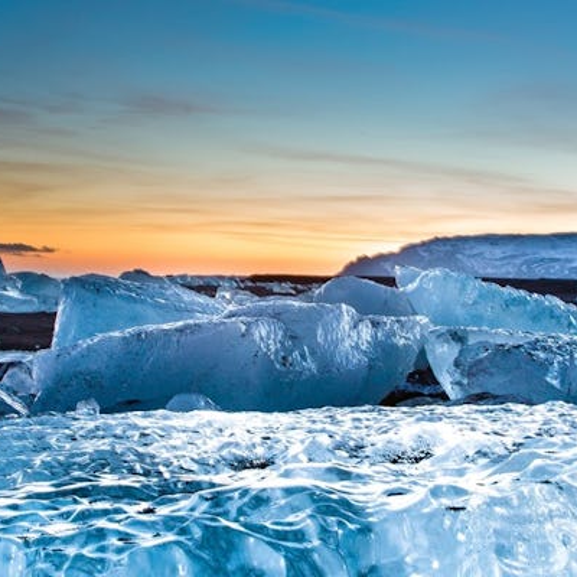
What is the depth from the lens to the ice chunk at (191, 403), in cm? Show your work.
Edges: (164, 409), (218, 406)
Real size across the view ≈ 22.7 cm
Apparent size = √((218 - 164)² + (409 - 406)²) = 54 px
Focal length ≈ 830 px
Depth = focal length × real size / apparent size = 830 × 22.7 / 54 = 348.9 cm
